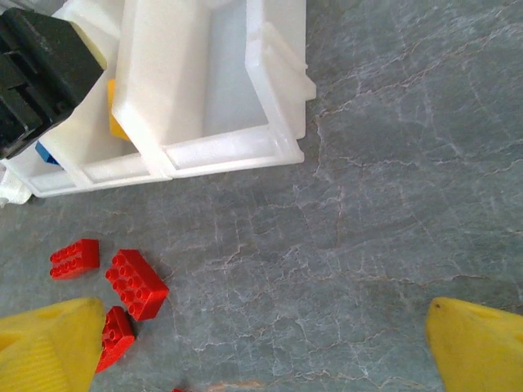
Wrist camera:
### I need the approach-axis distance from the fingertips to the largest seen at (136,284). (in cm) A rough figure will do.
15

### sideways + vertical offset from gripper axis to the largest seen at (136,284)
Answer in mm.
left: 112 / down: 120

